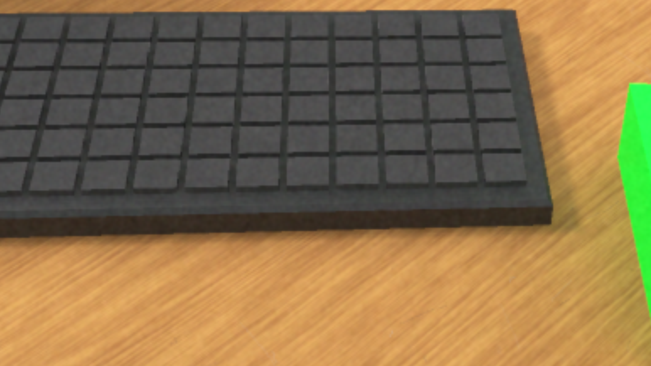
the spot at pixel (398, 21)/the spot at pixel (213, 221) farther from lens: spot at pixel (398, 21)
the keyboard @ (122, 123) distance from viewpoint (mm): 534
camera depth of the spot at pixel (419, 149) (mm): 518
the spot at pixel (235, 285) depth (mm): 490
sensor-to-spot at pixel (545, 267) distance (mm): 493
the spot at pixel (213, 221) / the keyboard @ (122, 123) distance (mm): 61
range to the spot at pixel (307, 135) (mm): 526
